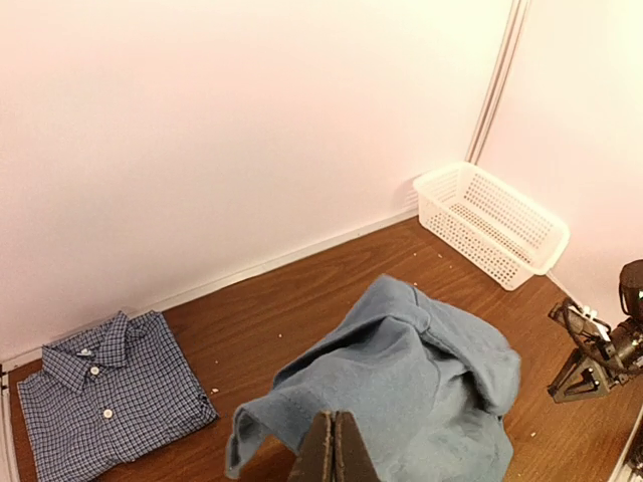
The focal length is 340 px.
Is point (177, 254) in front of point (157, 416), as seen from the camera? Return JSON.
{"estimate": false}
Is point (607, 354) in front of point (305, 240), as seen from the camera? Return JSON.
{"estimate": true}
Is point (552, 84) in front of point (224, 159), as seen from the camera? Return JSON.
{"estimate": false}
